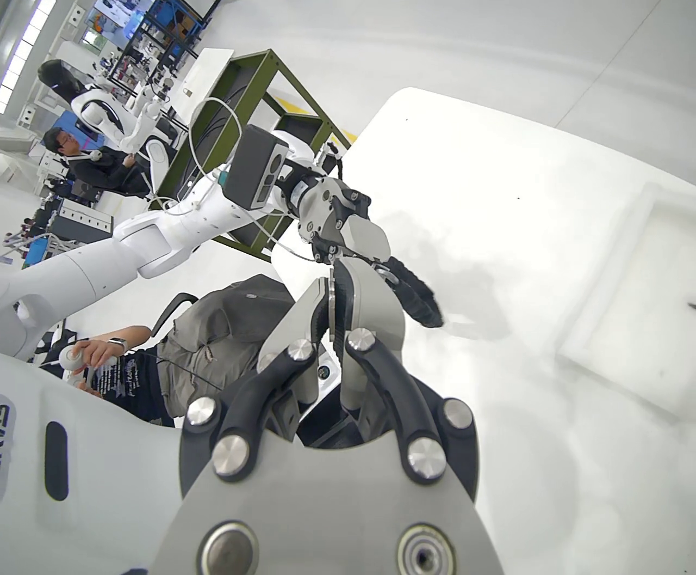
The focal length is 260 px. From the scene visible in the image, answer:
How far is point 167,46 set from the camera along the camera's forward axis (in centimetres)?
327.2

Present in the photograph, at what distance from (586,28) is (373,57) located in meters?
1.21

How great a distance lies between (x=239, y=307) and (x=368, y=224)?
66.3 centimetres

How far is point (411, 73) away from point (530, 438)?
1847 millimetres

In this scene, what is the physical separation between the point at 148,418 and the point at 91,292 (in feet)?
2.22

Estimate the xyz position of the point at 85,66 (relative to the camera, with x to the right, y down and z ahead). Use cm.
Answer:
(-372.3, -317.0, 354.0)

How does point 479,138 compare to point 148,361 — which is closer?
point 479,138

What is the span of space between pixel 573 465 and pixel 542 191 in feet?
1.32

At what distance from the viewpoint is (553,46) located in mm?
1039

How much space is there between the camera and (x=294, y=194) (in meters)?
0.32

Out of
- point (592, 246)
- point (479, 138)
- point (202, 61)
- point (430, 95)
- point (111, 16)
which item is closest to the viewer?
point (592, 246)

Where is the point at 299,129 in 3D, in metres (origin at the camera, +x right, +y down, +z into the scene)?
(-0.156, -0.654, 1.141)

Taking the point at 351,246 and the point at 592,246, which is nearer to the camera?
the point at 351,246

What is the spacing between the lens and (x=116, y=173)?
1956 mm

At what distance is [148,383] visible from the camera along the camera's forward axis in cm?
84.3

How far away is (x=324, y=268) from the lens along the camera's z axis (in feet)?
2.13

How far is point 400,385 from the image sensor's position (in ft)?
0.24

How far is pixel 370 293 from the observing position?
103 mm

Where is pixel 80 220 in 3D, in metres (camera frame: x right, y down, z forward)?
(-3.180, -0.710, 3.142)

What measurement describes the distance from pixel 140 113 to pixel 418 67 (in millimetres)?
1757

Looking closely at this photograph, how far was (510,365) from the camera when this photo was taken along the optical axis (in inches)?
14.83

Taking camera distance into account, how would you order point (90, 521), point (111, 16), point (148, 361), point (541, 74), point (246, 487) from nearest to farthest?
point (246, 487) → point (90, 521) → point (148, 361) → point (541, 74) → point (111, 16)

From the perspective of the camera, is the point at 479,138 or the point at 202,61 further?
the point at 202,61
